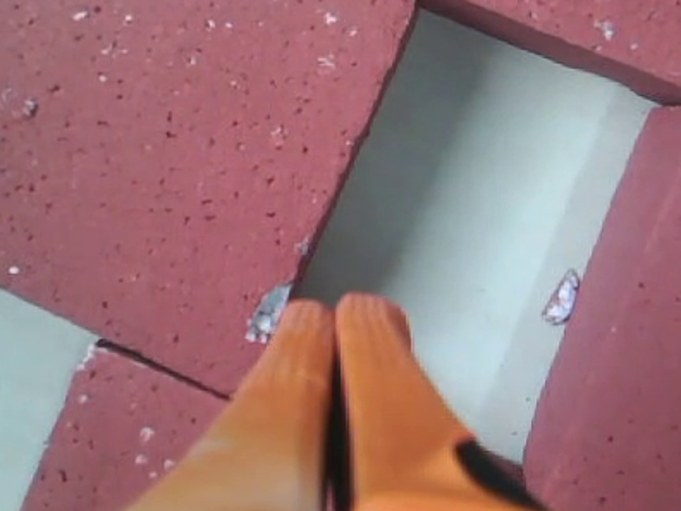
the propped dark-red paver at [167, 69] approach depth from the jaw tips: 118 millimeters
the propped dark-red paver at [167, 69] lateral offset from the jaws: 45 millimeters left
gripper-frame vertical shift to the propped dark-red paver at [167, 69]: 10 millimeters up
